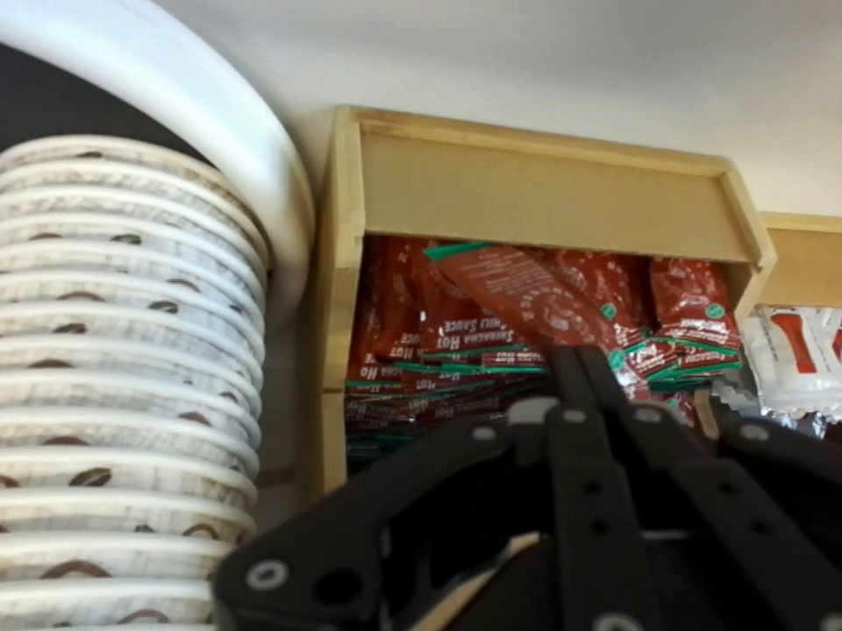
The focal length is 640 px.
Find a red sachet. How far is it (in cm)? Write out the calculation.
Location: (532, 301)
Edge pixels: (525, 338), (566, 284)
Size in pixels = sqrt((566 - 525)^2 + (338 - 284)^2) = 68 px
Physical size: about 2.3 cm
Distance from the camera = focal length * physical size / size in pixels = 640 * 2.3 / 68 = 21.6 cm
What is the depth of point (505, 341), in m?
0.215
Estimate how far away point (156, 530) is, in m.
0.146
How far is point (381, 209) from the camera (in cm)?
20.3
